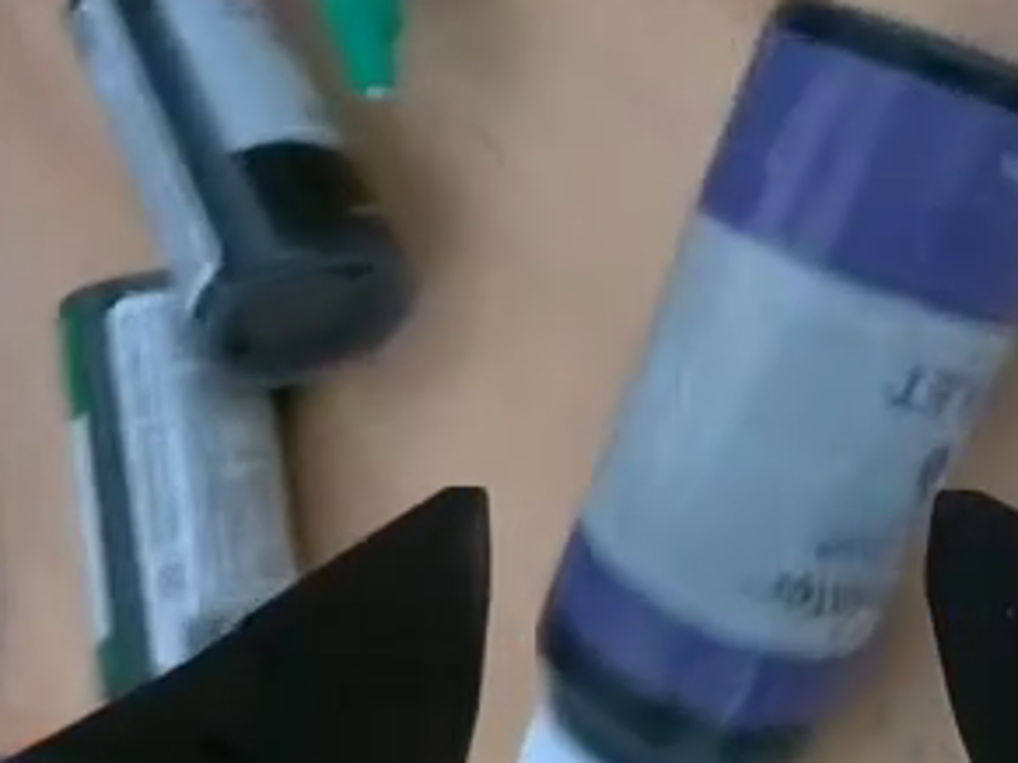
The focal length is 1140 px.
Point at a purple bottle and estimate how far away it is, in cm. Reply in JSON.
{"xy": [907, 155], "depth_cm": 9.7}
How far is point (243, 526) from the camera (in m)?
0.185
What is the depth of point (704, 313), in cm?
10.7
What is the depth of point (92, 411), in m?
0.188
